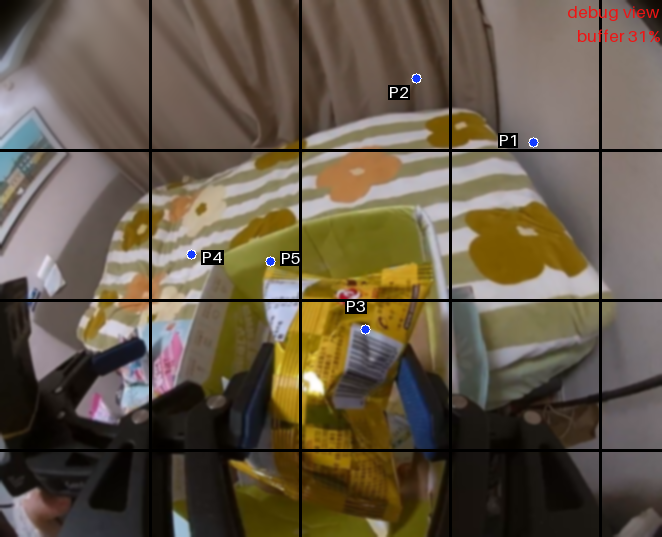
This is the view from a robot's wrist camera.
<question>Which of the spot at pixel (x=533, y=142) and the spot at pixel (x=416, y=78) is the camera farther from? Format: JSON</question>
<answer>{"answer": "spot at pixel (x=416, y=78)"}</answer>
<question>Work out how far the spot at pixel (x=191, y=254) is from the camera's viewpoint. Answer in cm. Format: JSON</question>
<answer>{"answer_cm": 94.9}</answer>
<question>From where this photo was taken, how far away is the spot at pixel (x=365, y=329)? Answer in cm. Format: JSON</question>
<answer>{"answer_cm": 9.9}</answer>
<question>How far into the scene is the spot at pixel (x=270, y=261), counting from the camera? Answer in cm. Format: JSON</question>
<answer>{"answer_cm": 31.5}</answer>
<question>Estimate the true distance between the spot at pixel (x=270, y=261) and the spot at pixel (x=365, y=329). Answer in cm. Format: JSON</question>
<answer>{"answer_cm": 23.4}</answer>
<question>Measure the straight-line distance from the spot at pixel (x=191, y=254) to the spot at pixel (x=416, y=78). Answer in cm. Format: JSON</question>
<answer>{"answer_cm": 123.7}</answer>
